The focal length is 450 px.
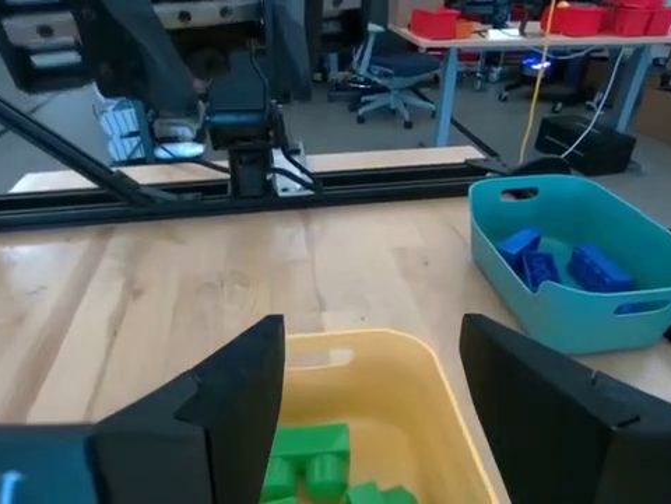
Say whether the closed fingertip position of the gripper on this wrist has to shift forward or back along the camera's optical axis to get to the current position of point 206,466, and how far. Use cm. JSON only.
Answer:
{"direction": "back", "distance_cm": 5.2}

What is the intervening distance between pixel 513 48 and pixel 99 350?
2.33 meters

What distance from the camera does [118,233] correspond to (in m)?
0.54

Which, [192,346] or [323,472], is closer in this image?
[323,472]

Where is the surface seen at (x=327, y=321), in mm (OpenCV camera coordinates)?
(-7, 63, 409)

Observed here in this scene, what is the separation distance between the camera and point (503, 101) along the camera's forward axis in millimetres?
3834

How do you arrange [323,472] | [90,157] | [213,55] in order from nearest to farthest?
[213,55]
[323,472]
[90,157]

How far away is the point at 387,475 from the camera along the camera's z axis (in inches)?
11.15

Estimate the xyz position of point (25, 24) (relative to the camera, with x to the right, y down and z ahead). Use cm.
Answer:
(-13.2, -9.7, 18.8)

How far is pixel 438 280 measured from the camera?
18.08 inches

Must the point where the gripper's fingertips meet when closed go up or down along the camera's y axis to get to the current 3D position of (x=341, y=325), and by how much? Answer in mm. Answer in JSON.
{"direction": "down", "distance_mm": 47}

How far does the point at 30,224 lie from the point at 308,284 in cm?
36.5

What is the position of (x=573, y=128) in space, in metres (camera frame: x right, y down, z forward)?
(1.436, -0.746, 2.722)

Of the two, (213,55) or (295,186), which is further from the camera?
(295,186)

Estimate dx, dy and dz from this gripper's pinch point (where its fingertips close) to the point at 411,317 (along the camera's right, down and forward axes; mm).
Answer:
(61, 40, 306)

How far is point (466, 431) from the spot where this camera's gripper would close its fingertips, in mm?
147

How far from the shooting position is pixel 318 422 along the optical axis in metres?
0.31

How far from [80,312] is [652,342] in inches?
19.91

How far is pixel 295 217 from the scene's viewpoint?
0.57 m

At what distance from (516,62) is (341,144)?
2.15m

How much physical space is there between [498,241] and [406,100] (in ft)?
10.69

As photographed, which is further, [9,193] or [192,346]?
[9,193]

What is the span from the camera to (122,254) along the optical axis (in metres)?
0.50

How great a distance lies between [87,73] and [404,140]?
3.02 meters

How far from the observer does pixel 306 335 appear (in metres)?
0.28

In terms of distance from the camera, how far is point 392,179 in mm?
630

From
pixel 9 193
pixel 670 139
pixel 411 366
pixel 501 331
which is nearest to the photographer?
pixel 501 331
